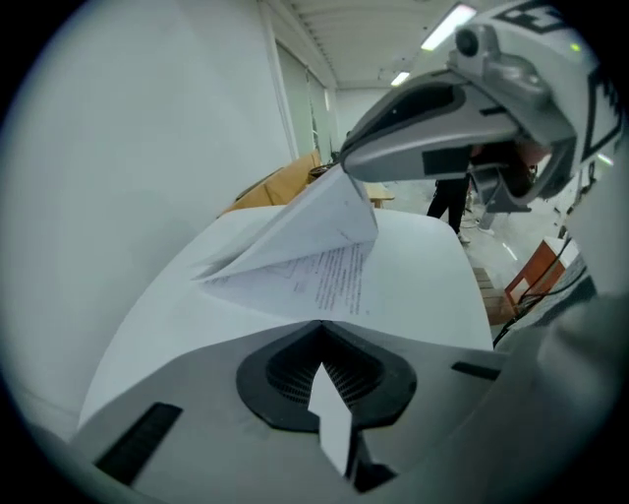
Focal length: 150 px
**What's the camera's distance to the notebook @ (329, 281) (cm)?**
19.2 cm.

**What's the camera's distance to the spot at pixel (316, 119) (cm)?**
260.7 cm.

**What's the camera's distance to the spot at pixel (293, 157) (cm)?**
127.9 cm.

